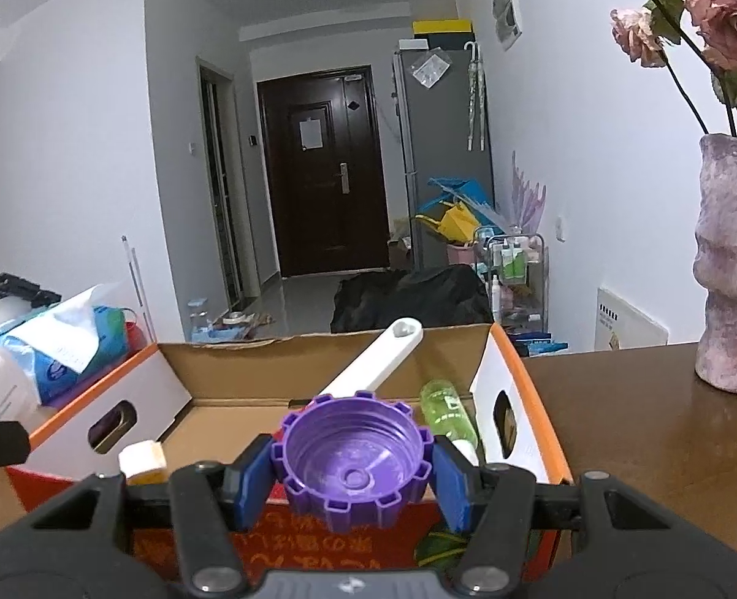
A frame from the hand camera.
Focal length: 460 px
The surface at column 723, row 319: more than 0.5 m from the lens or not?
No
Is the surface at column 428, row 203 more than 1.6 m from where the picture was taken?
Yes
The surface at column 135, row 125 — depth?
Around 2.38 m
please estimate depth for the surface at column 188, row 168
Around 2.95 m
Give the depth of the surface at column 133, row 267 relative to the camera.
Around 2.58 m
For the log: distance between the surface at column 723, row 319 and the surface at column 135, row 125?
Around 2.90 m
